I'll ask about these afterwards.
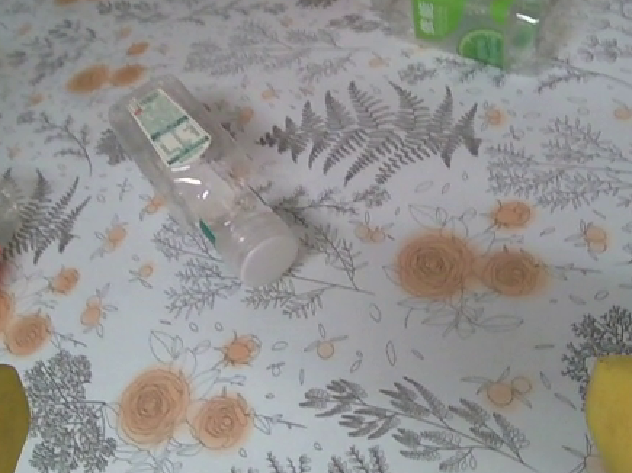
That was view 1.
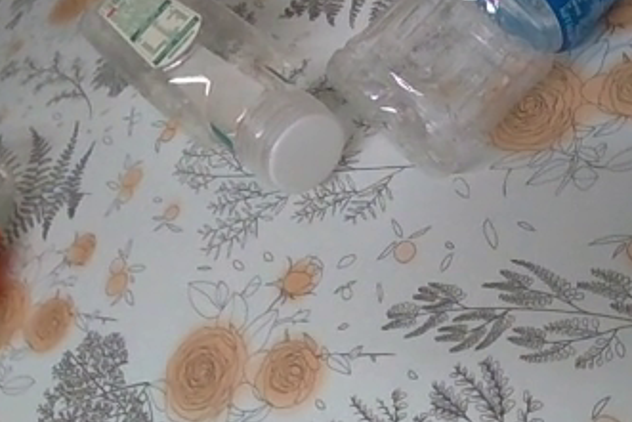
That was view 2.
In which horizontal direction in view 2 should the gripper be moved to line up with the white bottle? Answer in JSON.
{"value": "left"}
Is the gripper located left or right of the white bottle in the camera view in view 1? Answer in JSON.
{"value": "left"}
